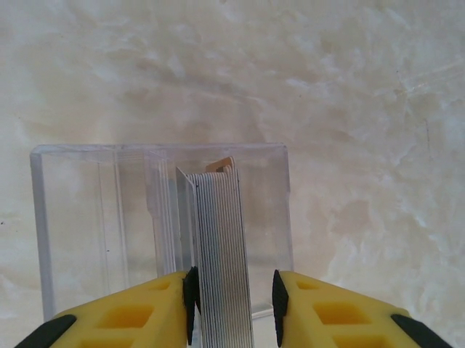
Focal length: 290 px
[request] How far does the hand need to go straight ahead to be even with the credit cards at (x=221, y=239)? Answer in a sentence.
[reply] Projected onto the approach axis, the distance from the fingertips to the credit cards at (x=221, y=239) comes to 0.3 in.
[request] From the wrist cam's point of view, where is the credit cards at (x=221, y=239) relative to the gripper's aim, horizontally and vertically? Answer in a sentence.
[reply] Depth aside, aligning with the credit cards at (x=221, y=239) needs a move of 0.2 in left and 0.5 in up.
